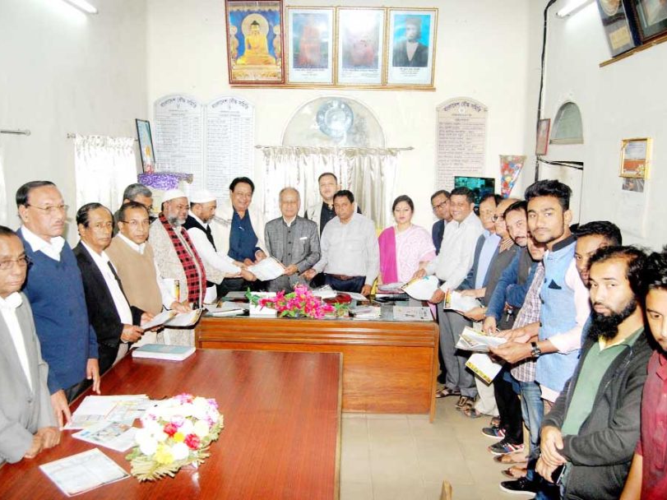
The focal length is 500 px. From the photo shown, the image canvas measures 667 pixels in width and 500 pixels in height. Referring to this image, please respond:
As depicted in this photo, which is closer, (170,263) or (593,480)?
(593,480)

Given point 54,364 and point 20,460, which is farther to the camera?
point 54,364

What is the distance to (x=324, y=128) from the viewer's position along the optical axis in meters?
6.60

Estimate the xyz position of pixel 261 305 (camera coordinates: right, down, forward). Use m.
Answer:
(-0.56, 0.43, 3.91)

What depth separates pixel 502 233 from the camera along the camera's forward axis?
371 centimetres

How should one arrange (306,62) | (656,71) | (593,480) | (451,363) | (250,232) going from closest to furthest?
(593,480) < (656,71) < (451,363) < (250,232) < (306,62)

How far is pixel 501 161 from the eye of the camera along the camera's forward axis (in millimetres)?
6456

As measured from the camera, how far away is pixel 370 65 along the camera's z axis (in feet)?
21.1

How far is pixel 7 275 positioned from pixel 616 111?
4.31 meters

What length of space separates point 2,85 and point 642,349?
166 inches

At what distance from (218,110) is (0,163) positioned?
341cm

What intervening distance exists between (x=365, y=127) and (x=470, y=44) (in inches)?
65.6

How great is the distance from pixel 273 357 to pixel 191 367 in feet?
1.61

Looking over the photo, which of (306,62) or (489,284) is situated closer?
(489,284)

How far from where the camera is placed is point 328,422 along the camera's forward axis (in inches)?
91.9

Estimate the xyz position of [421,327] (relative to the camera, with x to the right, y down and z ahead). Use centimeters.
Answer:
(67, 59, 382)

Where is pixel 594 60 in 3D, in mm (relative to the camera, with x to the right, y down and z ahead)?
(2354, -1711, 4532)

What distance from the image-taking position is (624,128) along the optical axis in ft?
12.8

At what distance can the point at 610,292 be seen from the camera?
6.04 feet

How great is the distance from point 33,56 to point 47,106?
1.31 feet

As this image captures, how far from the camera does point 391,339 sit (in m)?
3.85

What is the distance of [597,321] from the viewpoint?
1883 mm

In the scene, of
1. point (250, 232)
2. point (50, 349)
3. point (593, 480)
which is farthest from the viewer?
point (250, 232)
